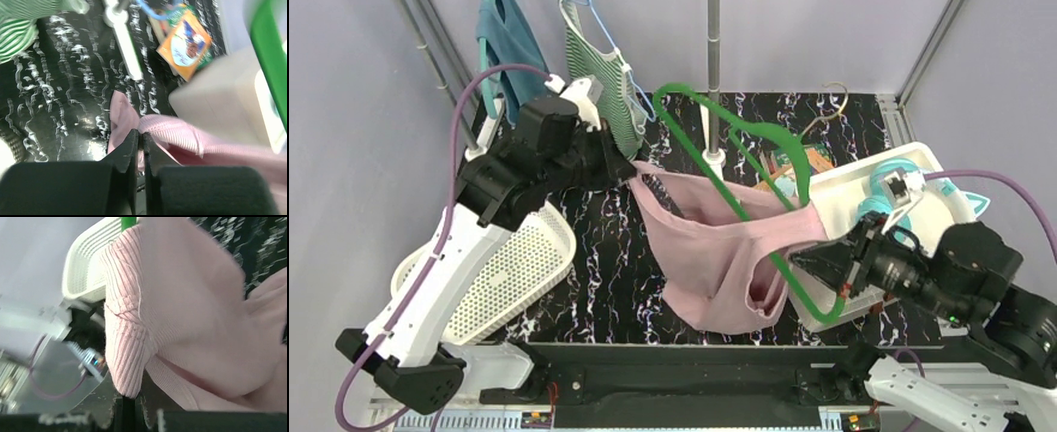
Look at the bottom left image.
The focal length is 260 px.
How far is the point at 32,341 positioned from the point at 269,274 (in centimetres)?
76.5

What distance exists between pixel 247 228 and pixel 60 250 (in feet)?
1.855

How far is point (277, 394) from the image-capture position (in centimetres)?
42.3

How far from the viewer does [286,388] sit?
422 millimetres

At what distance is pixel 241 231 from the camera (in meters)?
0.593

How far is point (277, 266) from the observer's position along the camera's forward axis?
51.6cm

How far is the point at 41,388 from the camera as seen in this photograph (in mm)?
828

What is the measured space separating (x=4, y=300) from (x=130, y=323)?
1.629 ft

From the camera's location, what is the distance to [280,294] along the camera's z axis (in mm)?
483

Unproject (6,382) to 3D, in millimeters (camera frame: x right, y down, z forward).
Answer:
(-519, 217, 962)

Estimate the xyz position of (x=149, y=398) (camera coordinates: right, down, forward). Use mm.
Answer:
(2, 25, 90)

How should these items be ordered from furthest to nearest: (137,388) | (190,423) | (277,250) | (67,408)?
(67,408)
(277,250)
(137,388)
(190,423)

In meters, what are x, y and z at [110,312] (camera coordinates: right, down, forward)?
(-0.013, -0.005, 0.105)

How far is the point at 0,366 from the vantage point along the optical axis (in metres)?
1.031

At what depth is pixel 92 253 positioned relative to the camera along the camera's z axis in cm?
87.8

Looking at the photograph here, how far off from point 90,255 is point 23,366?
44.5 centimetres

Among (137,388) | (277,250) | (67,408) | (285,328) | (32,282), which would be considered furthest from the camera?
(32,282)

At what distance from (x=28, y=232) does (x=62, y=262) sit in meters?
0.143

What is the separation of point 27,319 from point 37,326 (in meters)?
0.028

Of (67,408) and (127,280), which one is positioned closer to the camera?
(127,280)

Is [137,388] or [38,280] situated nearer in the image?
[137,388]

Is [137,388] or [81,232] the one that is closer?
[137,388]

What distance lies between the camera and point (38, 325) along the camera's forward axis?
552 mm
